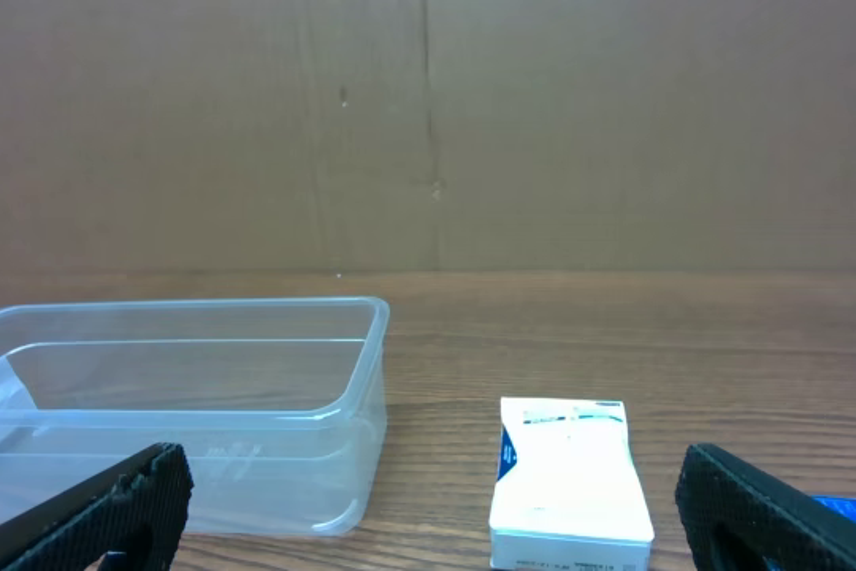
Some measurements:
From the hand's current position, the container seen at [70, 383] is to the left.
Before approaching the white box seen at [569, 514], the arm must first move 7 centimeters to the right and 14 centimeters down.
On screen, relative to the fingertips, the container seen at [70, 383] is higher.
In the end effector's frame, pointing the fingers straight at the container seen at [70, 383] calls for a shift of 30 centimeters to the left and 18 centimeters down.
